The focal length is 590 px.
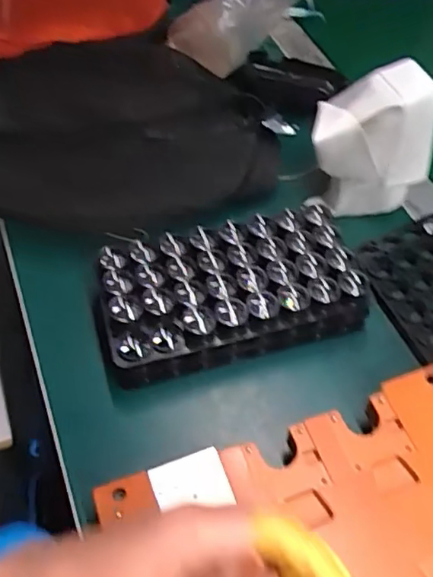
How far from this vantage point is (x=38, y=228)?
0.499 m

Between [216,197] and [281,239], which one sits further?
[216,197]

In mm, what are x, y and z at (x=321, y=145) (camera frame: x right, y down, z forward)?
(83, -113, 465)

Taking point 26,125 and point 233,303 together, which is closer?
point 233,303

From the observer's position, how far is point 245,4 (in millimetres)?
516

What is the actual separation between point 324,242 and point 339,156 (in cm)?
7.9

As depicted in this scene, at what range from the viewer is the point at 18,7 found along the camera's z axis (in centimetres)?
60.9

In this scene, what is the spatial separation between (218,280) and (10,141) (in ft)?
0.831

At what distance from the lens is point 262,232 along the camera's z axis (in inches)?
17.73

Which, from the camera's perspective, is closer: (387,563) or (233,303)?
(387,563)

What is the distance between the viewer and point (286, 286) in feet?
1.394

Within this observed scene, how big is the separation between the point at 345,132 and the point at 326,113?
2.9 cm

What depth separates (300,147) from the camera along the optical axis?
23.50 inches

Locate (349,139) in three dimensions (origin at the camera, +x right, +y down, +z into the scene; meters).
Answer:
(0.105, -0.117, 0.460)

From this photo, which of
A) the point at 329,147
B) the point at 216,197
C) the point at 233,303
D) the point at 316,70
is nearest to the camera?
the point at 233,303

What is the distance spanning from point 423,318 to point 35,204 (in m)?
0.329

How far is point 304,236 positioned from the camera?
450mm

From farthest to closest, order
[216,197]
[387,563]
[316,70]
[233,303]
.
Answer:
1. [316,70]
2. [216,197]
3. [233,303]
4. [387,563]

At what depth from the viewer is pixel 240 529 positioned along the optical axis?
252 millimetres

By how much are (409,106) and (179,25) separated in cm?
26.9

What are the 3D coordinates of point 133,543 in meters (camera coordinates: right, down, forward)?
(-0.037, 0.113, 0.258)

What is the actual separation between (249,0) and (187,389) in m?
0.343

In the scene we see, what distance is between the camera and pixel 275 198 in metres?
0.551
